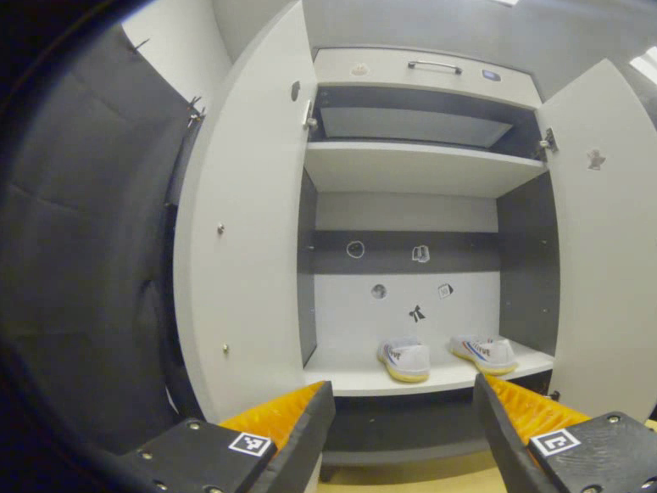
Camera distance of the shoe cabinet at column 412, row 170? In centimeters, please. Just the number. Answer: 56
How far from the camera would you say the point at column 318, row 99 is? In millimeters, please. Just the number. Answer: 545
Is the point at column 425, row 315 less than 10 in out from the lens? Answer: no
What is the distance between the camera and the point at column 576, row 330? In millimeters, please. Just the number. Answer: 320
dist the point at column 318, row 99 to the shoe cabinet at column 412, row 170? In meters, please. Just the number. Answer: 0.29
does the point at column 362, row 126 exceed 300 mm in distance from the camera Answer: yes
